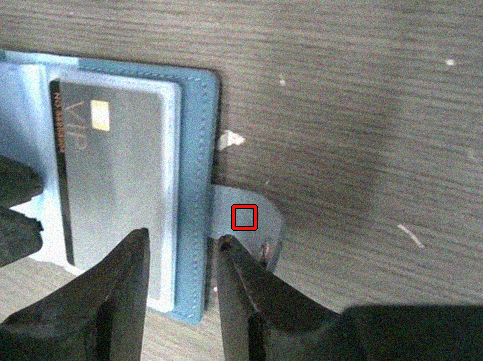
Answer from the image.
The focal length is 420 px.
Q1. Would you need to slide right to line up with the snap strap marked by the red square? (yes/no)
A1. Yes.

